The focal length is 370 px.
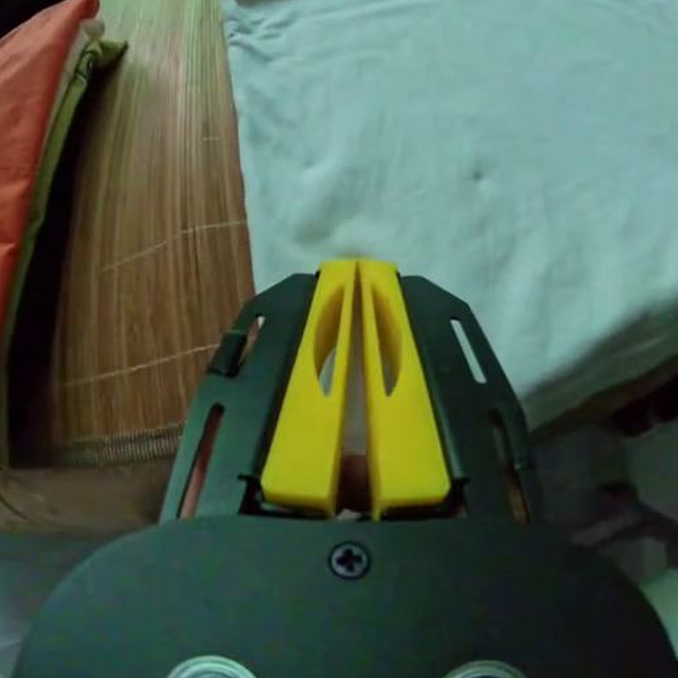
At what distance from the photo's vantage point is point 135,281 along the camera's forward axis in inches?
9.00

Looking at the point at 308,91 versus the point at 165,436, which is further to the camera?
the point at 308,91

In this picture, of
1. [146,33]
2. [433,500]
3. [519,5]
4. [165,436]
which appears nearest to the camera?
[433,500]

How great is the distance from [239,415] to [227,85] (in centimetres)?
29.9

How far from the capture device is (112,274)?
9.21 inches

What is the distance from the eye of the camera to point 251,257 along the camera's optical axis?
0.713 ft

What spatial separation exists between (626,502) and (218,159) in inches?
37.49

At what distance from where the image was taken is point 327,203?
21.7 cm

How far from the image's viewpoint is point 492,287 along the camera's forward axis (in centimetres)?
19.1

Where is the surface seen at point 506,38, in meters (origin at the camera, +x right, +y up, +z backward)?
(0.151, 0.259, -0.235)

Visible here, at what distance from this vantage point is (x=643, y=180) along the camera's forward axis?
0.19 metres

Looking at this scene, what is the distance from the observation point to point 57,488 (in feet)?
0.74

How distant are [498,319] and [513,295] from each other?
1.6cm

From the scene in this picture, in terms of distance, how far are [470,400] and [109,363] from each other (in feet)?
0.75

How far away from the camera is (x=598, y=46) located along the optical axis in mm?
221

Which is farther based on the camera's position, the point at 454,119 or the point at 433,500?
the point at 454,119

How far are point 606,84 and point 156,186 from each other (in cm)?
38.0

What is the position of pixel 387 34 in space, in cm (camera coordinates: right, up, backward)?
(4.2, 26.4, -25.1)

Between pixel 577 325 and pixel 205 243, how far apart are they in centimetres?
22.7

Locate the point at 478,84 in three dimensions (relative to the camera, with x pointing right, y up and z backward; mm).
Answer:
(108, 191, -226)

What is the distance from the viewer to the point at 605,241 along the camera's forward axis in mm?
184

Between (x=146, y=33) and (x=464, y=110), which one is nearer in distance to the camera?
(x=464, y=110)

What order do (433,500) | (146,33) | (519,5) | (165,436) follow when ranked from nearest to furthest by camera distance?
(433,500), (165,436), (519,5), (146,33)
